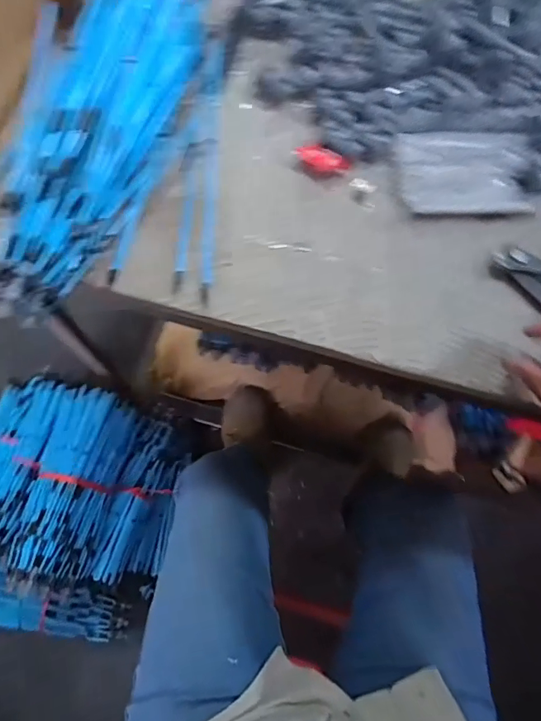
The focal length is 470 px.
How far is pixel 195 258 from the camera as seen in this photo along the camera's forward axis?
37.2cm

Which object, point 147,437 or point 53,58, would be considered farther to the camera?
point 147,437

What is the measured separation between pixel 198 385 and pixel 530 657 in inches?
38.35

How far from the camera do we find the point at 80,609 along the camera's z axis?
0.882m

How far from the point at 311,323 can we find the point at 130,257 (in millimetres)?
156

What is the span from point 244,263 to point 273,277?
0.026m

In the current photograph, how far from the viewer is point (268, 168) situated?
15.97 inches

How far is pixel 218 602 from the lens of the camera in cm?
48.3

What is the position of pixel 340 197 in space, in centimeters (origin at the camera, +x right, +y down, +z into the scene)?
(6.1, -14.2, 40.7)

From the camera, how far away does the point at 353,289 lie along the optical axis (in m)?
0.387

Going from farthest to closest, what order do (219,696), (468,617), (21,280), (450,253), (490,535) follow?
(490,535) → (468,617) → (219,696) → (450,253) → (21,280)

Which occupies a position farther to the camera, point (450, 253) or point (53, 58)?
point (450, 253)

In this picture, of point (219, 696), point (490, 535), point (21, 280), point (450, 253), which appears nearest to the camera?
point (21, 280)

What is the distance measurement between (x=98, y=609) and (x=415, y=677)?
0.650 metres

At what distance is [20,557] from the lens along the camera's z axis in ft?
2.200

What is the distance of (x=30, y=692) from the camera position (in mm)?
922

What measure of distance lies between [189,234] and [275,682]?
1.411 feet

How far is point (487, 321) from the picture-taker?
381 mm

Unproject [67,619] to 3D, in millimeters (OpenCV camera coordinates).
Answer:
(-383, 486, 872)

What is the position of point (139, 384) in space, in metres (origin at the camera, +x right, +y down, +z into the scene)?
(-0.275, 0.049, 0.969)

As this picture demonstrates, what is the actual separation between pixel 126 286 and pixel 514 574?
116.3cm

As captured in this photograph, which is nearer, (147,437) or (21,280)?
(21,280)

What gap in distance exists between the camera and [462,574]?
0.543 meters
